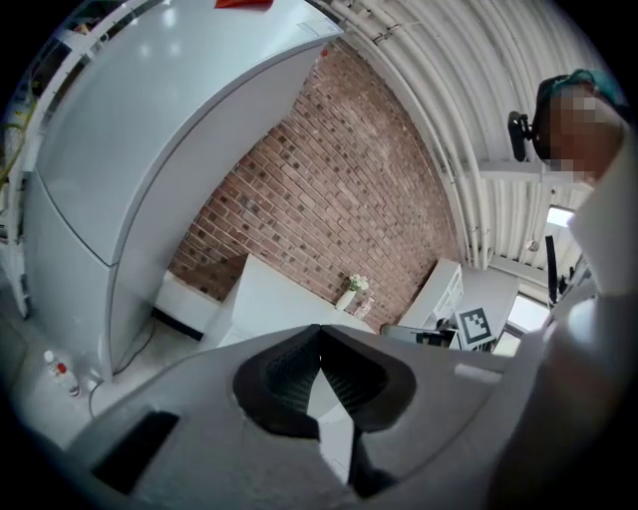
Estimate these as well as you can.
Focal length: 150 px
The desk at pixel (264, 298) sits 0.527 m from the camera.
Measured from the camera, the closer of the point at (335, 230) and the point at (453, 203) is the point at (335, 230).
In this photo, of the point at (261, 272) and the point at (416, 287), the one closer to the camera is the point at (261, 272).
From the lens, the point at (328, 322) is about 0.762 m away.
